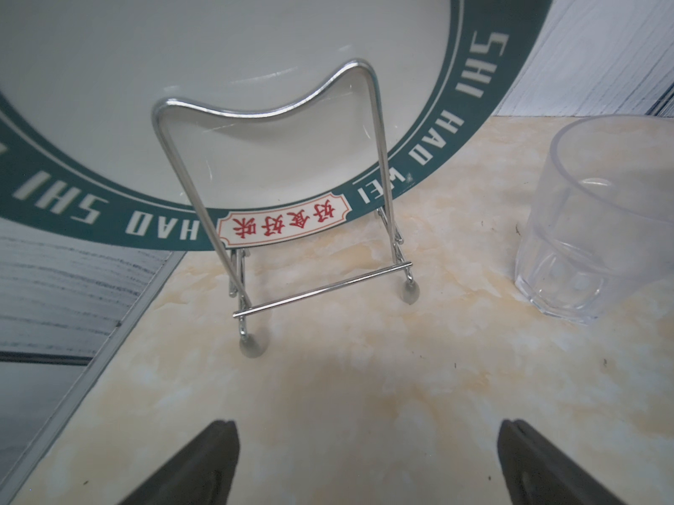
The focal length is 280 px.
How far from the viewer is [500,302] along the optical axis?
184 mm

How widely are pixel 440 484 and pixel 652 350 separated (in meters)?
0.147

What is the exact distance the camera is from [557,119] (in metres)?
0.305

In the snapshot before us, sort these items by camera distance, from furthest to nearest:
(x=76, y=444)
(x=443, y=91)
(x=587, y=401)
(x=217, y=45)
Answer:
(x=76, y=444)
(x=587, y=401)
(x=443, y=91)
(x=217, y=45)

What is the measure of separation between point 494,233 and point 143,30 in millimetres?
230

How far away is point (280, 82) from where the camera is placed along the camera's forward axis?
105 millimetres

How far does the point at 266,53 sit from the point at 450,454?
7.20 inches

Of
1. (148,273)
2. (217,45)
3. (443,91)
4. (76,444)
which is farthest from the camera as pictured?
(148,273)

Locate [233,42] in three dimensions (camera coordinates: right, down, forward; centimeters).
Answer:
(-3.1, -6.0, 9.2)

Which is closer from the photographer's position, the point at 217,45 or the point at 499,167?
the point at 217,45

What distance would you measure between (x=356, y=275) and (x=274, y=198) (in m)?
0.082

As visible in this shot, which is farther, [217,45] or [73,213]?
[73,213]

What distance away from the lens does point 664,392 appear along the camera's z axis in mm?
137

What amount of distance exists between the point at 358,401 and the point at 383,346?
0.115ft

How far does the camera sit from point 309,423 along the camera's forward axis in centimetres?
15.8

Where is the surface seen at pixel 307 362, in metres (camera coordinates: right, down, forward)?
(-0.018, 0.066, 0.180)

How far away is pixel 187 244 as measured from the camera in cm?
16.6

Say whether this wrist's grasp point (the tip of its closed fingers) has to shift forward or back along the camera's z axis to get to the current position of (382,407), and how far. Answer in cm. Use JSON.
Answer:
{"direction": "forward", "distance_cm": 6.4}

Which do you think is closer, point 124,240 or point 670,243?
point 670,243

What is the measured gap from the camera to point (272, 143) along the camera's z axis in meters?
0.131

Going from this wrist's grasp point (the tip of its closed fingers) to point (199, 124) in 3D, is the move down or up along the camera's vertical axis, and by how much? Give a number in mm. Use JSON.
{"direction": "up", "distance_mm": 99}

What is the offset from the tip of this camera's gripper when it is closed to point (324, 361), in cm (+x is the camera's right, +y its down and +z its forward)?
(-1.4, 1.1, 8.6)

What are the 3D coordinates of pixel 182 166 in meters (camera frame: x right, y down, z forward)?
(-0.059, -0.031, 0.116)

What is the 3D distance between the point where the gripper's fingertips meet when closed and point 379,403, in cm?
7.3

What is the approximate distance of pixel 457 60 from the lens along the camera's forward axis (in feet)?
0.356

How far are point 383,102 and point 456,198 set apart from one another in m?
0.156

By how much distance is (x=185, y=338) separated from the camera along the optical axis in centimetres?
20.5
